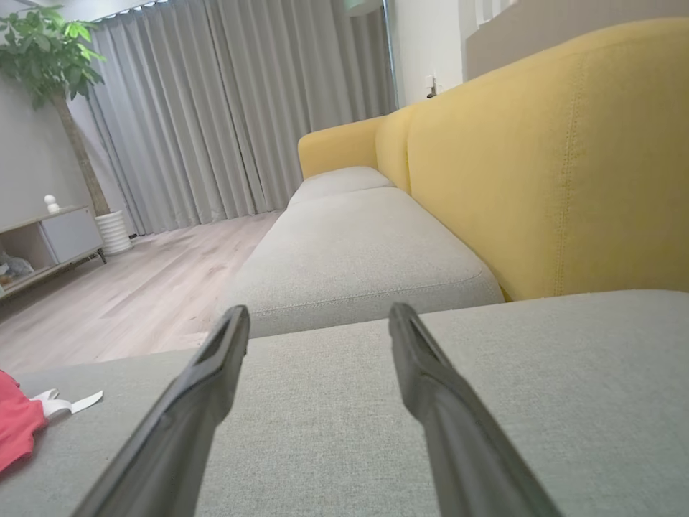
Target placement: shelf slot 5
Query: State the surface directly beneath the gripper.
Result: a grey fabric sofa seat
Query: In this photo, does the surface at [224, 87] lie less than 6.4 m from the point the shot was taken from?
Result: yes
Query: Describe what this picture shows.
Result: A two-fingered gripper is held over a grey and yellow sofa in a room with grey curtains, a tall potted plant, a low cabinet and a red fabric item at the left edge.
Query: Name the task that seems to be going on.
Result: possibly picking up the red cloth item
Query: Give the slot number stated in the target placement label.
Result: slot 5
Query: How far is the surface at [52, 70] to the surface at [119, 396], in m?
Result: 3.4
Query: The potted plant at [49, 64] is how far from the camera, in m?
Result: 2.5
